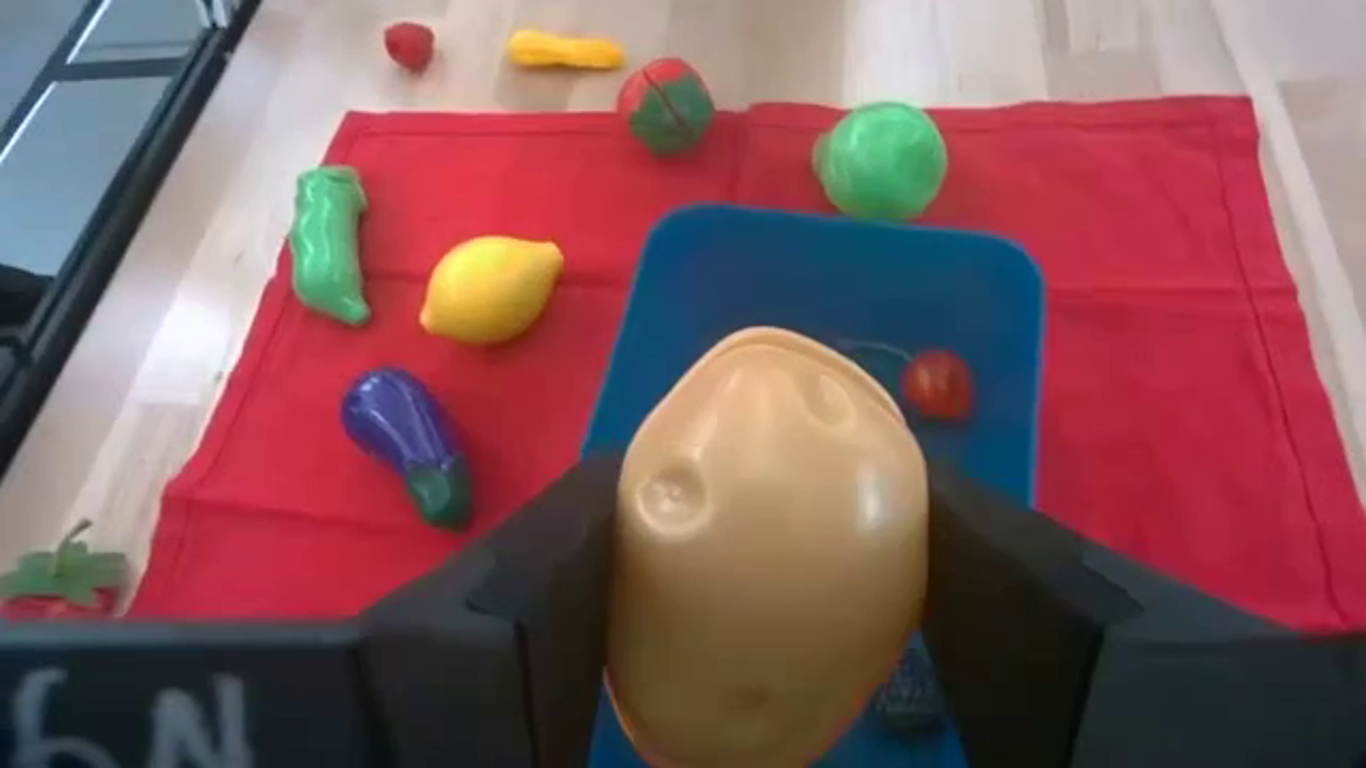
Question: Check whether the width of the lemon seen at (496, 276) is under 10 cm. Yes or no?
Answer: Yes

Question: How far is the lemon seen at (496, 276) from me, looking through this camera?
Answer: ~28.1 cm

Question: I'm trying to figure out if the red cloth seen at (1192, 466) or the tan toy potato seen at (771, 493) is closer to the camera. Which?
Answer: The tan toy potato

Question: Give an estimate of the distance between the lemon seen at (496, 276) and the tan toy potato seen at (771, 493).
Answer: ~22.2 cm

